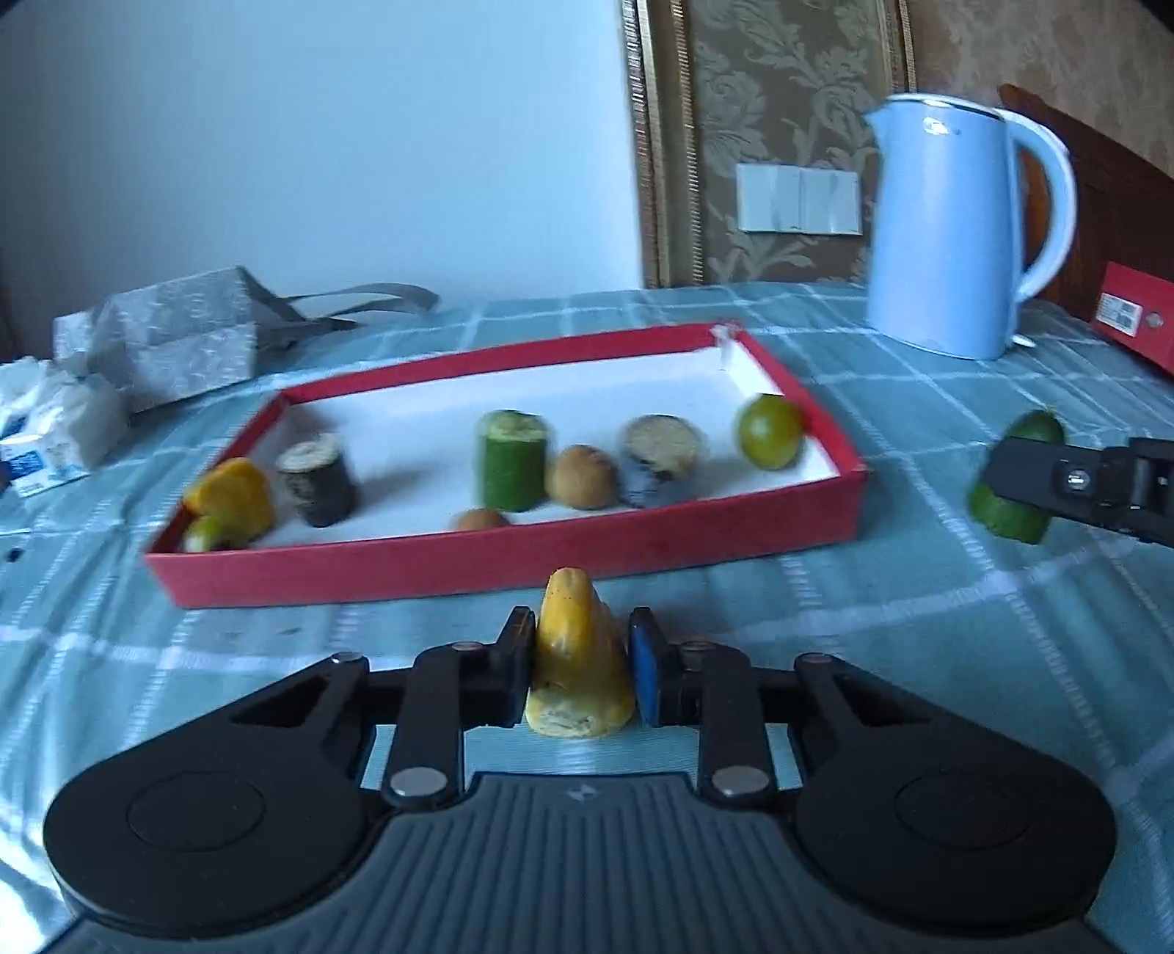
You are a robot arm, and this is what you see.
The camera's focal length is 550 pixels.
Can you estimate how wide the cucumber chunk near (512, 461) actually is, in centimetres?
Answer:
approx. 3.1 cm
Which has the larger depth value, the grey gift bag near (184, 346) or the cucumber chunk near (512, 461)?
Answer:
the grey gift bag
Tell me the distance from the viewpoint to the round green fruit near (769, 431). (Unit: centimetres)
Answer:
approx. 24.2 cm
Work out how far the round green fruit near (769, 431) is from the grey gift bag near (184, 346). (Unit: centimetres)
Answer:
approx. 53.8 cm
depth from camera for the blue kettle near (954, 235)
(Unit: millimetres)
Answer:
approx. 347 mm
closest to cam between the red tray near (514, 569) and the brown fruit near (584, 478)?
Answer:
the red tray
